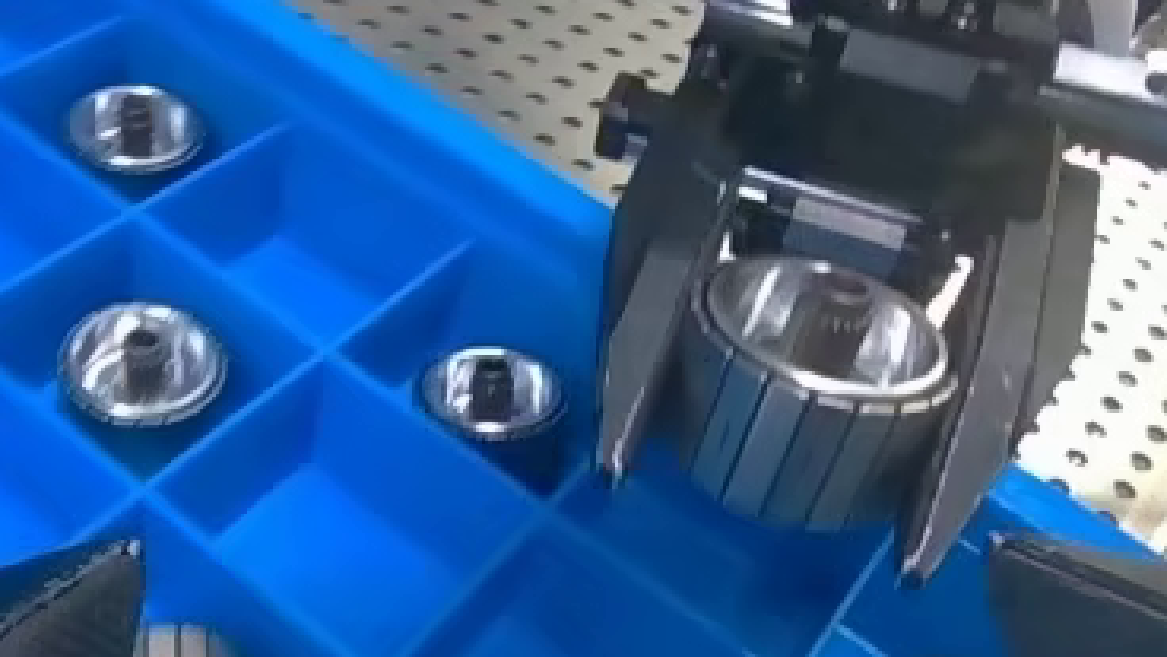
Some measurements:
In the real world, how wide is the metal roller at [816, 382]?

3.6 centimeters wide.

